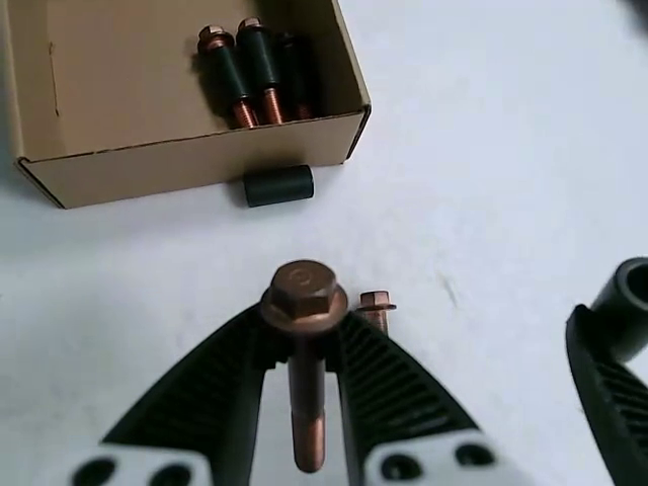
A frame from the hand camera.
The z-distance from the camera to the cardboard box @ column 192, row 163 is 10.5 inches.
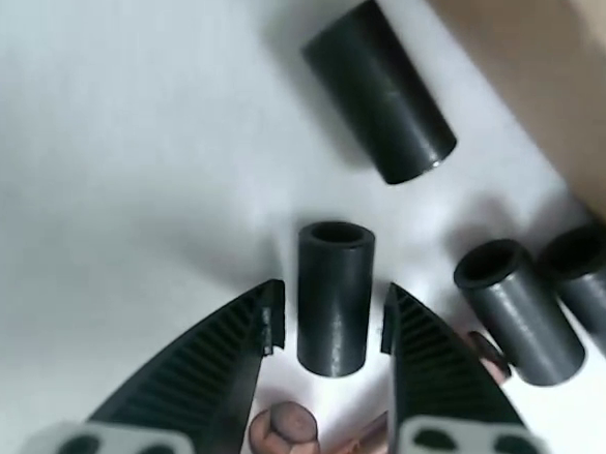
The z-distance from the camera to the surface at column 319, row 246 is 4.2 inches.
